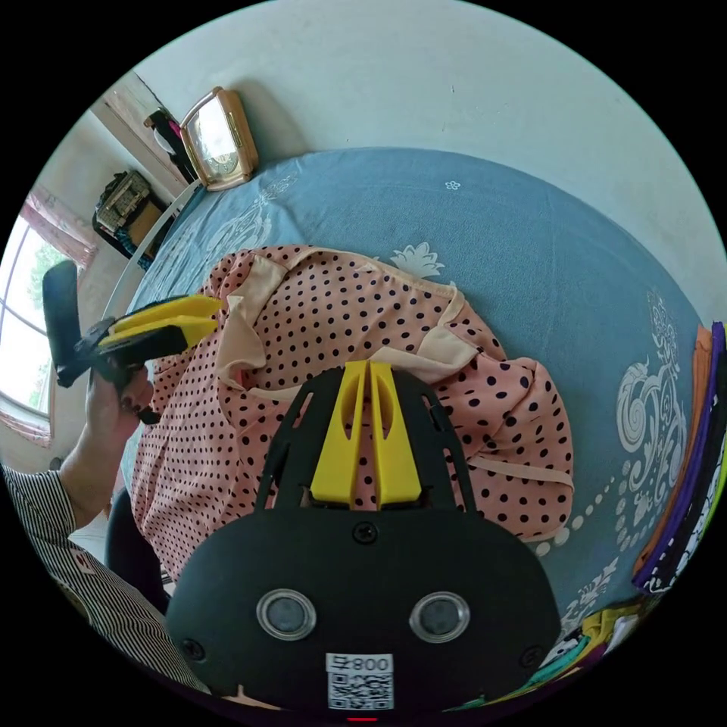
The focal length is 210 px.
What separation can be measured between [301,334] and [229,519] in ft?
0.912

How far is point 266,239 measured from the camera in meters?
0.345

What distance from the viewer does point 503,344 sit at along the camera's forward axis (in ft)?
0.639

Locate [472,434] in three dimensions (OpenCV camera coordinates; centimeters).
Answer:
(8.5, 5.2, 15.2)

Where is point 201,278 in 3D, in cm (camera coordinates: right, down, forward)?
(-39.5, -21.7, 39.1)

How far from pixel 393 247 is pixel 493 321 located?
161 mm

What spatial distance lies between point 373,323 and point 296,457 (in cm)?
18.6

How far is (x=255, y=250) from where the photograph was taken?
11.51 inches

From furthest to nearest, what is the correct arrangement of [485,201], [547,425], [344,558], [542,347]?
[485,201]
[542,347]
[547,425]
[344,558]

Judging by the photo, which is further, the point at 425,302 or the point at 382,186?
the point at 382,186

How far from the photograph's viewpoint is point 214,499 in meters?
0.222

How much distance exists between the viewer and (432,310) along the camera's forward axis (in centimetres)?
22.2

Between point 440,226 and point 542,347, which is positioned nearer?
point 542,347

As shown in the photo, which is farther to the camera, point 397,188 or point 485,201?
point 397,188

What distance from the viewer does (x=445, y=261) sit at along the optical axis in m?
0.233

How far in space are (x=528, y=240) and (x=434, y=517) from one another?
0.339m

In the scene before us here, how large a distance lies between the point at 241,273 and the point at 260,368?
172mm

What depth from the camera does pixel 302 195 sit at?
1.176 feet

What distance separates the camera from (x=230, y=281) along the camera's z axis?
0.287m

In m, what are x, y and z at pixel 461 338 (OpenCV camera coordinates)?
(0.085, -0.028, 0.178)

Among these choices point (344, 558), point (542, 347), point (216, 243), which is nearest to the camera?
point (344, 558)

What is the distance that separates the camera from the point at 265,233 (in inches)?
13.94

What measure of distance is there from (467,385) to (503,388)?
31mm
